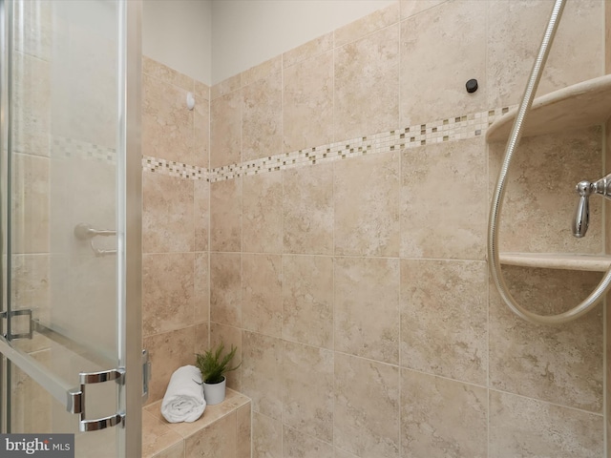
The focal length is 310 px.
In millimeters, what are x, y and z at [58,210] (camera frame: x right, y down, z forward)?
(-539, -41, 672)

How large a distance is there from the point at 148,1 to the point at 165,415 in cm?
177

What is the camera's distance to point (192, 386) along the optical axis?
1.32 metres

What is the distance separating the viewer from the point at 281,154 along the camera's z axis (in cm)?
133

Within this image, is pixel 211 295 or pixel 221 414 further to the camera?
pixel 211 295

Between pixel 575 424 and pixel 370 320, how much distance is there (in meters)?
0.57

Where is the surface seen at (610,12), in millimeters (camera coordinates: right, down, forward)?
(713, -506, 719)

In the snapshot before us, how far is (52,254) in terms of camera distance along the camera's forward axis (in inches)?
27.3

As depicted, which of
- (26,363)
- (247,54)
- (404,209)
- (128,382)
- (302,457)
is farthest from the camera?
(247,54)

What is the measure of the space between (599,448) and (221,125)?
1.77 metres

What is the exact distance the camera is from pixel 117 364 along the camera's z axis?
53cm

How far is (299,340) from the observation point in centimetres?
125

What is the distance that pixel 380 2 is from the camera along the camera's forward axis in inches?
42.0

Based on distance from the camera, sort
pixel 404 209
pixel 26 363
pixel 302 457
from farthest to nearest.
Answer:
pixel 302 457, pixel 404 209, pixel 26 363

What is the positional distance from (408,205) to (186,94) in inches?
47.4

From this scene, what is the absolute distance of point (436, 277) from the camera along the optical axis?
0.96 metres

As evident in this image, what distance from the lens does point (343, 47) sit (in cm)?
115

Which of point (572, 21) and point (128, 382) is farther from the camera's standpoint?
point (572, 21)

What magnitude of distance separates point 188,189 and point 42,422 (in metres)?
1.04

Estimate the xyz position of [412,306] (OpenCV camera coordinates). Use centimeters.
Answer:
(35, 25, 100)

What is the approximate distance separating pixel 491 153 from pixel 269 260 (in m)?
0.91

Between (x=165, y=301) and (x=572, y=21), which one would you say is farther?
(x=165, y=301)

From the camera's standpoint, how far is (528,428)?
0.82 metres
